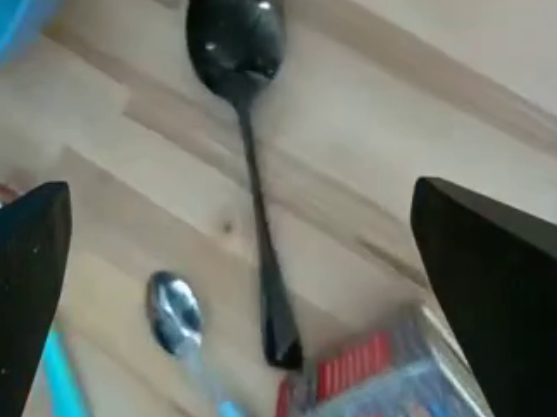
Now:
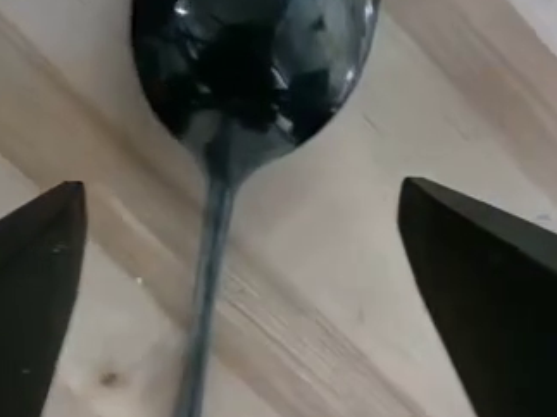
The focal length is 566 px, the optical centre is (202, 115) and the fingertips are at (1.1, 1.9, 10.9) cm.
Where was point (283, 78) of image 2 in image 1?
[260, 60]
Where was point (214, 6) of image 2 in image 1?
[225, 40]
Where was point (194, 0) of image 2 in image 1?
[214, 41]
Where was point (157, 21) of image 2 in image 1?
[200, 54]
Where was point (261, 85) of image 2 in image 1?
[250, 65]
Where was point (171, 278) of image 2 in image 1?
[236, 166]
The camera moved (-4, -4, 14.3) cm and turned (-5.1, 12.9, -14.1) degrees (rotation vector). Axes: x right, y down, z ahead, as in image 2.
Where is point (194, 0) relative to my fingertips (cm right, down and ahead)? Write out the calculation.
Same point in image 1: (214, 41)
Lens distortion: small
Without the rotation = (214, 41) rotated by (5.1, -12.9, 14.1) degrees = (110, -23)
Shift in x = 110 - 194 = -84 px
Pixels from centre = 110 - 202 = -92 px
Depth = (focal length * move right - pixels from centre * move ahead) / shift = (566 * (-4) - (-92) * 14.3) / (-84) = (-2264 - (-1315.6)) / (-84) = -948.4 / (-84) = 11.3 cm
Right of the camera = (x - centre x) * depth / focal length = (194 - 202) * 11.3 / 566 = -0.2 cm
Down from the camera = (y - centre y) * depth / focal length = (0 - 115) * 11.3 / 566 = -2.3 cm
Offset = (right, down, depth) - fingertips = (-0.2, -2.3, 11.3) - (1.1, 1.9, 10.9) = (-1.3, -4.2, 0.4) cm
Would the fingertips close on that exact spot? no
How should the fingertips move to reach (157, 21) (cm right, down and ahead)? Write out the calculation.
Same point in image 1: (200, 54)
Lens distortion: small
Without the rotation = (200, 54) rotated by (5.1, -12.9, 14.1) degrees = (93, -14)
Shift in x = 93 - 157 = -64 px
Pixels from centre = 93 - 202 = -109 px
Depth = (focal length * move right - pixels from centre * move ahead) / shift = (566 * (-4) - (-109) * 14.3) / (-64) = (-2264 - (-1558.7)) / (-64) = -705.3 / (-64) = 11.0 cm
Right of the camera = (x - centre x) * depth / focal length = (157 - 202) * 11.0 / 566 = -0.9 cm
Down from the camera = (y - centre y) * depth / focal length = (21 - 115) * 11.0 / 566 = -1.8 cm
Offset = (right, down, depth) - fingertips = (-0.9, -1.8, 11.0) - (1.1, 1.9, 10.9) = (-2.0, -3.7, 0.1) cm
Would the fingertips close on that exact spot? no
